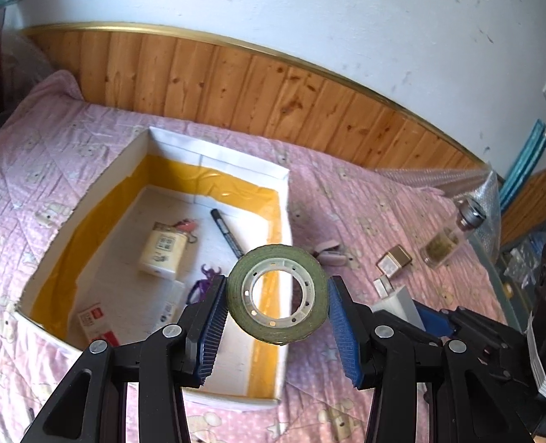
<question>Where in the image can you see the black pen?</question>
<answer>(227, 235)</answer>
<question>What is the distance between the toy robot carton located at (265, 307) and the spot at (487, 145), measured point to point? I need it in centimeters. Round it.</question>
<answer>I can't spot any toy robot carton.</answer>
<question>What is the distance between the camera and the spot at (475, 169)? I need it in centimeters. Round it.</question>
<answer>Close to 75 cm.</answer>
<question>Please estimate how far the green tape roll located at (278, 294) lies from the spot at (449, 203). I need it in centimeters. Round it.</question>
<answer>Approximately 87 cm.</answer>
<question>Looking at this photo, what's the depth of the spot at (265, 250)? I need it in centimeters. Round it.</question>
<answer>12 cm from the camera.</answer>
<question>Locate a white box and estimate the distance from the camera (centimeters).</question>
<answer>(65, 239), 19 cm</answer>
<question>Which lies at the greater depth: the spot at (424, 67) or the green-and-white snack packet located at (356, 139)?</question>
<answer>There isn't a green-and-white snack packet in this view.</answer>
